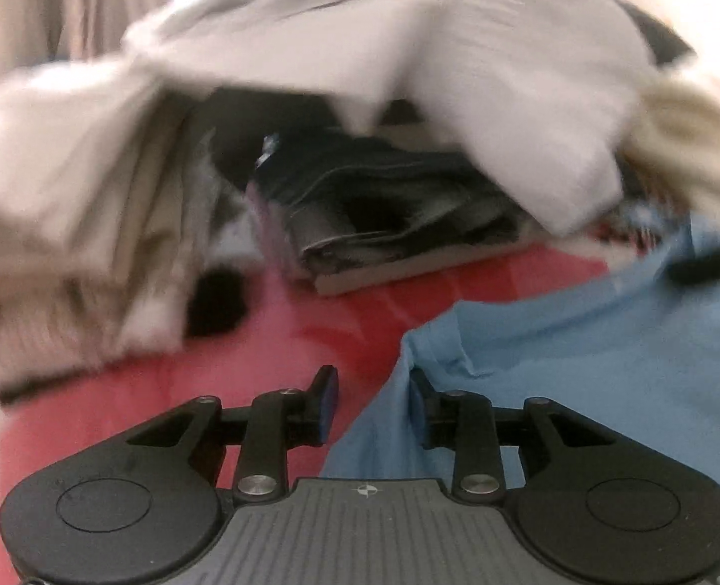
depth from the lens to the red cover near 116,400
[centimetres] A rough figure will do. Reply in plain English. The red cover near 116,400 sits 16 centimetres from the camera.
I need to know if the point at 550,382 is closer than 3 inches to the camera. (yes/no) no
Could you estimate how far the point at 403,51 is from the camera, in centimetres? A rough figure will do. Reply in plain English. The distance from the camera to the point at 403,51 is 10 centimetres.
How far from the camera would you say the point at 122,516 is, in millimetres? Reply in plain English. Seen from the camera, the point at 122,516 lies at a depth of 45 millimetres.
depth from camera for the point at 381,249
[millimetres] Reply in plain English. The point at 381,249 has a depth from the camera of 172 millimetres.
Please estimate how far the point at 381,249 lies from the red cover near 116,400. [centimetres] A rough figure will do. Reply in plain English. Straight-line distance, the point at 381,249 to the red cover near 116,400: 16 centimetres.
